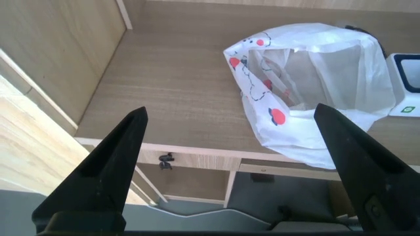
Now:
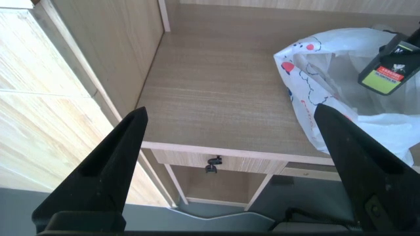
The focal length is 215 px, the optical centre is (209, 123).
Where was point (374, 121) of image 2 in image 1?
[306, 115]
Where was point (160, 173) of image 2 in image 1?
hidden
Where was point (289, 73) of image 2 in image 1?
[234, 68]
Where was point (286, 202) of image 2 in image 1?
[266, 199]
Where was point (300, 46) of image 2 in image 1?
[250, 41]
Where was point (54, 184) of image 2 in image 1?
[26, 183]
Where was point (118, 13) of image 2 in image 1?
[56, 10]
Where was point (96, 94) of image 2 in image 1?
[31, 92]
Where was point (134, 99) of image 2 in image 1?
[88, 96]
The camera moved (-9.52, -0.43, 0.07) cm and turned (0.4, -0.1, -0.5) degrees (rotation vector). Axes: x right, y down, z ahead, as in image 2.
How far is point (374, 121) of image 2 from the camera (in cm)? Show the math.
Same point in image 1: (306, 115)
Lens distortion: small
Corrected for the turn = (306, 115) rotated by (-0.4, 0.1, 0.5) degrees = (306, 117)
Disparity in x = 306 − 374 = -68 px
Pixels from centre = 306 − 209 = 97 px
Depth = (focal length × move right − pixels from centre × move ahead) ÷ disparity = (215 × (-9.52) − 97 × 0.07) ÷ (-68) = (-2046.8 − 6.79) ÷ (-68) = -2053.59 ÷ (-68) = 30.2 cm
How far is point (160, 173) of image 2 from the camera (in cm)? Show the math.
Same point in image 1: hidden, so can't triangulate
Estimated depth ≈ 64.1 cm
